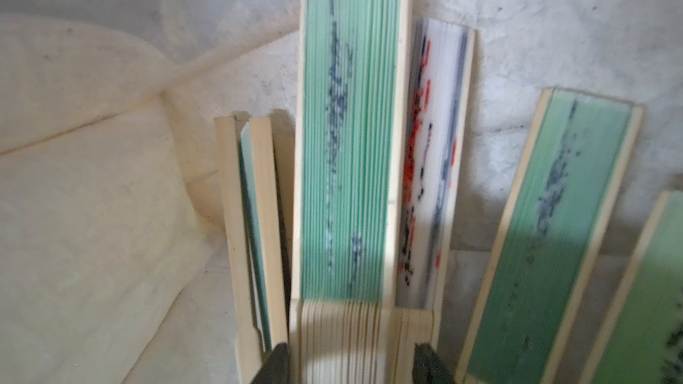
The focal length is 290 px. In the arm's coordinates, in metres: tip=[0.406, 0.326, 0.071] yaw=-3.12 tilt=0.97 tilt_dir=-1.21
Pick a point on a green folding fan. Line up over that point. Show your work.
Green folding fan: at (348, 149)
Where the gripper would land: (363, 360)
Gap right in the image: about 0.008 m, after correcting for the viewing angle (in raw pixels, the point is left of the landing spot)
Gap up in the image: about 0.057 m
Image right, in the arm's axes = (cos(yaw), sin(yaw)) = (cos(-3.12), sin(-3.12)) = (-1.000, -0.022)
Image up, in the arm's axes = (-sin(yaw), cos(yaw)) = (0.022, -1.000)
Move = gap right * image right + gap up * image up = 0.008 * (-1.000, -0.022) + 0.057 * (0.022, -1.000) = (-0.007, -0.057) m
Target = tip + move = (0.406, 0.326) + (-0.007, -0.057) = (0.399, 0.269) m
Length of the move = sqrt((-0.007)^2 + (-0.057)^2) = 0.057 m
Lined up before moving (within 0.02 m)? 0.057 >= 0.02, so no
